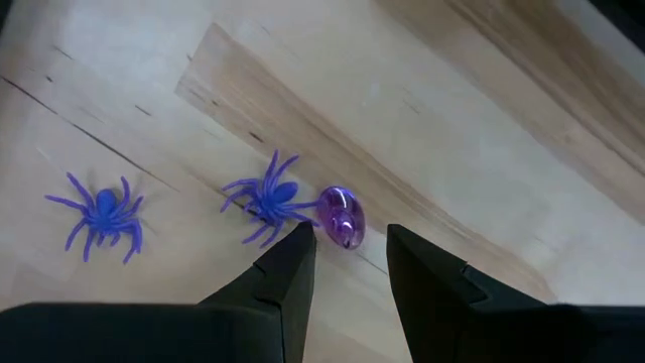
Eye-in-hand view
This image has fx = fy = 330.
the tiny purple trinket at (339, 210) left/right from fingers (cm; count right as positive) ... -0.5
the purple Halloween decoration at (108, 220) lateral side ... left
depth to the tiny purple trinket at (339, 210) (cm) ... 10.8
